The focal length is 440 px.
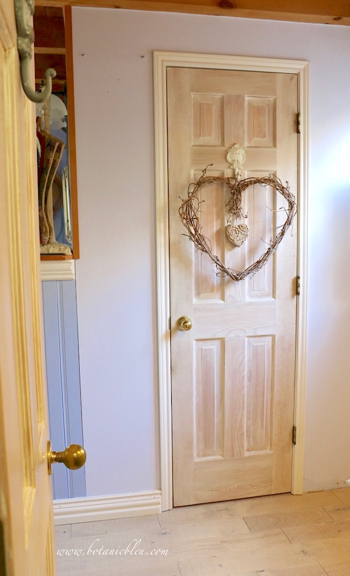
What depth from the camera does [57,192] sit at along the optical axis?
206 centimetres

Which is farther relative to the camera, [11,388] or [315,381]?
[315,381]

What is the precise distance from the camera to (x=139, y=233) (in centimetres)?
212

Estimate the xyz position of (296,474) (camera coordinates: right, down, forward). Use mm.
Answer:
(666, 1021, 2383)

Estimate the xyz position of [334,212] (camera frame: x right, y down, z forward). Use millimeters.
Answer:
(829, -396, 2273)

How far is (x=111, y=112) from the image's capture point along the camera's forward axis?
2027mm

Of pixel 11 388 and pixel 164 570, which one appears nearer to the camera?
pixel 11 388

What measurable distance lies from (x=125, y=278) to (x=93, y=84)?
2.97ft

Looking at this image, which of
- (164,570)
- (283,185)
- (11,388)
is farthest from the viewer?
(283,185)

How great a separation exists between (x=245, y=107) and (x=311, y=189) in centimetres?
53

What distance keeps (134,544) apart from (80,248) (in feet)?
4.60

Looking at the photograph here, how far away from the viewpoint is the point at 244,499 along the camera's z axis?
2.36 m

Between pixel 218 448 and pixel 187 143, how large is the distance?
157 cm

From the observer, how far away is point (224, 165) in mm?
2135

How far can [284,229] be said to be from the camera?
2160 millimetres

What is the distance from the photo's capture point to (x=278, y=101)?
215cm

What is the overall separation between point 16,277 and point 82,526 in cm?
201

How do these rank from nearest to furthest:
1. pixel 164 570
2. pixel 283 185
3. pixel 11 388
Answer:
pixel 11 388 → pixel 164 570 → pixel 283 185

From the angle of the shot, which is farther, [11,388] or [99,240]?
[99,240]

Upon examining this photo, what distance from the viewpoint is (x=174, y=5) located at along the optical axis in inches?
77.2

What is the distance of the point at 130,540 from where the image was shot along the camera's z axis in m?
2.04

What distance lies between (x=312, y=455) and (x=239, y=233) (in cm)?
130

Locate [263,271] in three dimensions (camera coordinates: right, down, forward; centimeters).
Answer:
(45, -8, 224)
